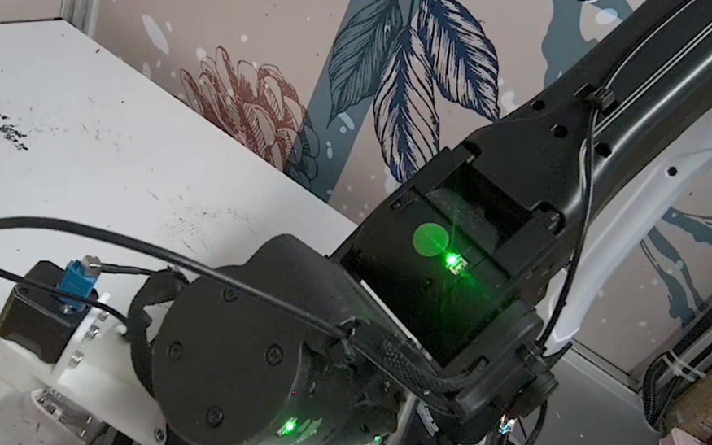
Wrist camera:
Checking point (114, 106) against point (194, 26), the one with less depth is point (114, 106).
Checking point (675, 298) against point (229, 223), the one with less depth is point (229, 223).
Checking point (216, 250) against point (413, 2), the one with less depth is point (216, 250).
In camera coordinates, point (19, 80) has a depth of 660 millimeters.
Going straight from point (216, 250) to point (194, 26) covers 403 millimeters.
